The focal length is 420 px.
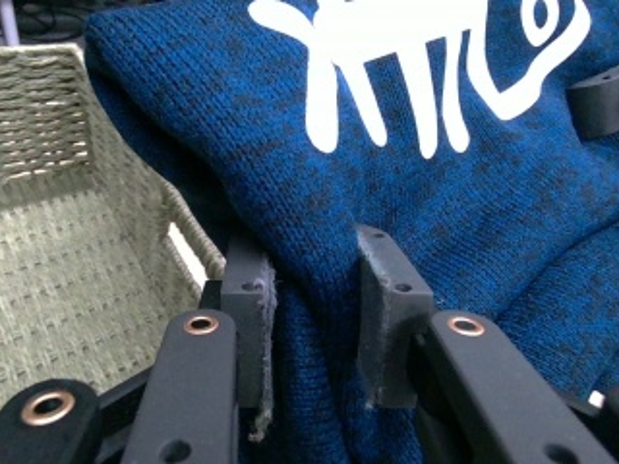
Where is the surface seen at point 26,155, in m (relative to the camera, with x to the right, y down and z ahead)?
(-0.227, -0.061, 0.315)

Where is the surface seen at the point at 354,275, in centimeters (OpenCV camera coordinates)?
(0.9, 0.9, 9.1)

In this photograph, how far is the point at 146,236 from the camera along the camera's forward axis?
28.4 centimetres

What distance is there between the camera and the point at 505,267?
12.9 centimetres

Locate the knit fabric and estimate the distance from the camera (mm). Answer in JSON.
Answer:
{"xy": [461, 192], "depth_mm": 137}

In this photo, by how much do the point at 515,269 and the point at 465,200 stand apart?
2.6 cm

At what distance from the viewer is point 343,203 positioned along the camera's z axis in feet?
0.300

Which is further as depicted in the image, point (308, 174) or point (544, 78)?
point (544, 78)

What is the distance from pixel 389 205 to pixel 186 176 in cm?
5.5

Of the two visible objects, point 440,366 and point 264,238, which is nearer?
point 440,366

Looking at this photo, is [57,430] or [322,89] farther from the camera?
[322,89]

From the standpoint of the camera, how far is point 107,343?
0.271m

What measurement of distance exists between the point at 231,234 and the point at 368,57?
56mm

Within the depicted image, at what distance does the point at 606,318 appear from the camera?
141 millimetres

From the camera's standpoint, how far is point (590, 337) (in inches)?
5.11

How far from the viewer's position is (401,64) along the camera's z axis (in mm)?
117

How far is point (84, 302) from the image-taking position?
28.3 cm

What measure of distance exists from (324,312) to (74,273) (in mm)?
268
